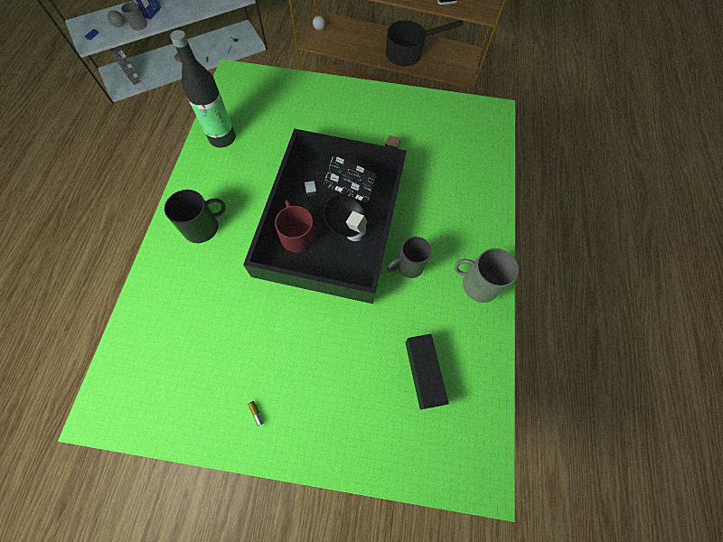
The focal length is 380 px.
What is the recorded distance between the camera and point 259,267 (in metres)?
0.84

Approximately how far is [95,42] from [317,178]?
1532mm

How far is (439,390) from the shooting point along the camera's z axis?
781 millimetres

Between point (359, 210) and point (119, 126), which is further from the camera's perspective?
point (119, 126)

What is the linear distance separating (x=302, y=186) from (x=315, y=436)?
0.61 meters

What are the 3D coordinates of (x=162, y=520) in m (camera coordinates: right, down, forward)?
(-0.665, 0.834, 1.270)

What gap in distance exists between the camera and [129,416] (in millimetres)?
788

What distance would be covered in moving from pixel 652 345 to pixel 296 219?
153.5 centimetres

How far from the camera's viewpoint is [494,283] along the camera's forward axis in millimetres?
923

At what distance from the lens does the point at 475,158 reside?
1070 mm

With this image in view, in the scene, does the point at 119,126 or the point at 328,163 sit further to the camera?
the point at 119,126

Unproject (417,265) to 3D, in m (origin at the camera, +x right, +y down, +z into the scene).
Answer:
(0.124, -0.013, 0.852)

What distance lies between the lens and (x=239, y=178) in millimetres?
1021

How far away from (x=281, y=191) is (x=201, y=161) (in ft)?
0.86

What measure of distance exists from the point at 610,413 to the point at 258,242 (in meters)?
1.44

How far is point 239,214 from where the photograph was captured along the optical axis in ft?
3.21

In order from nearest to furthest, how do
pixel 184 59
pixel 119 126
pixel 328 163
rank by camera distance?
1. pixel 184 59
2. pixel 328 163
3. pixel 119 126

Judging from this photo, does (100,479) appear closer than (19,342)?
Yes

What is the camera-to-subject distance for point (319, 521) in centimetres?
128.2

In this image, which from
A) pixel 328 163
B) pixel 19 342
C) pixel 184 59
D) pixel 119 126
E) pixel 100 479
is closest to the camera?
pixel 184 59

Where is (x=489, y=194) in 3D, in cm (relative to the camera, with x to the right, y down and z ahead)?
(34.4, -20.6, 102.5)

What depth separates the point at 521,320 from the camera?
5.162 ft

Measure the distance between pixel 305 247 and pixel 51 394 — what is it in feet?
4.05
